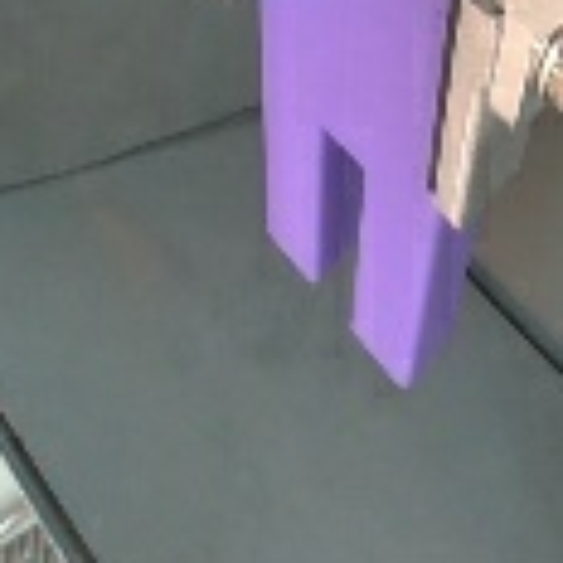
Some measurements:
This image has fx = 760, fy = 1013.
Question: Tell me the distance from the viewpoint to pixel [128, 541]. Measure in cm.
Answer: Pixel [128, 541] sits about 36.4 centimeters away.

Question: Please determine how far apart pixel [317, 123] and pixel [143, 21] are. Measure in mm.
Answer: That's roughly 249 millimeters.

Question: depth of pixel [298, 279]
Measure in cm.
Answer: Roughly 38.9 centimeters.

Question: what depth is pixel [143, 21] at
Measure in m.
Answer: About 0.389 meters from the camera.

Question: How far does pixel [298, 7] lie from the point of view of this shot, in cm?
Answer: The depth is 14.9 centimeters.

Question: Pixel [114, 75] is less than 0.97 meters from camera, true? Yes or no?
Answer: Yes.

